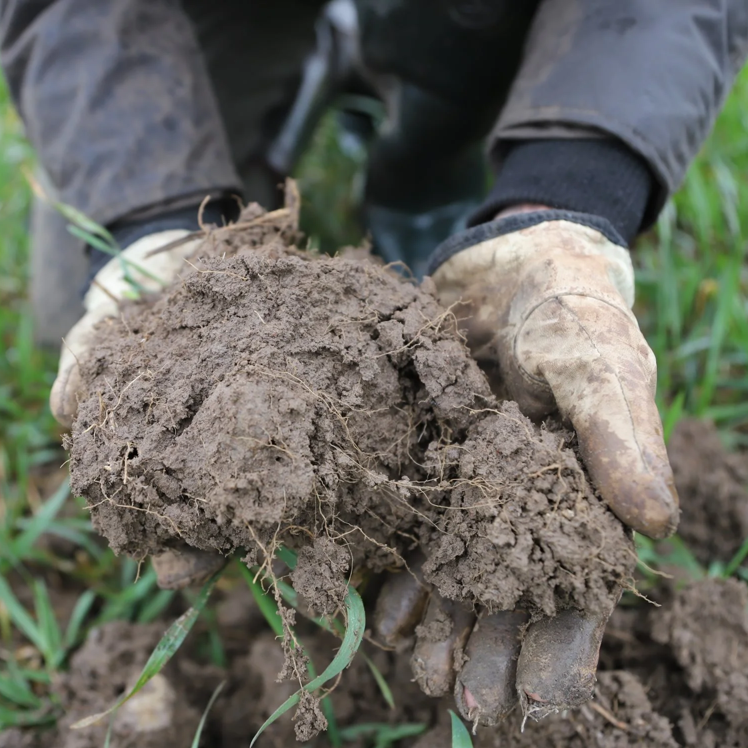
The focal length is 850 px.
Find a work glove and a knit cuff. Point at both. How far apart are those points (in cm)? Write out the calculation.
Work glove: at (610, 408), depth ≈ 31.2 cm
Knit cuff: at (574, 181), depth ≈ 40.5 cm
Offset in the image plane ≈ 10.7 cm
Depth offset = 40.5 - 31.2 = 9.3 cm
Distance = √(offset in the image plane² + depth offset²) = √(10.7² + 9.3²) = 14.2 cm
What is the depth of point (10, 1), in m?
0.458
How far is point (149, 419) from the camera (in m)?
0.322
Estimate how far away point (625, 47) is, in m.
0.406
